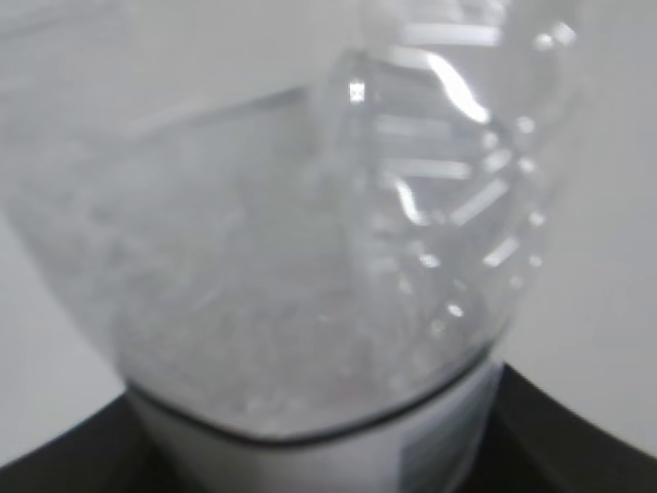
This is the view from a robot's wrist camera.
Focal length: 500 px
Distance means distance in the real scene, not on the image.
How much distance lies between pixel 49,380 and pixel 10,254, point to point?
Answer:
0.068 meters
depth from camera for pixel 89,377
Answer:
0.296 meters
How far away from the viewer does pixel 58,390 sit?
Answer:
0.266 meters
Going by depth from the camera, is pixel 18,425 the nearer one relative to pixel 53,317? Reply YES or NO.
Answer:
YES
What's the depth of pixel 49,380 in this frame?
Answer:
0.262 meters
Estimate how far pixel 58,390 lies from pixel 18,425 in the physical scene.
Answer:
0.033 meters
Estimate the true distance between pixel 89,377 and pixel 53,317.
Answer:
0.045 meters
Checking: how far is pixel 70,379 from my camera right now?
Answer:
0.279 meters
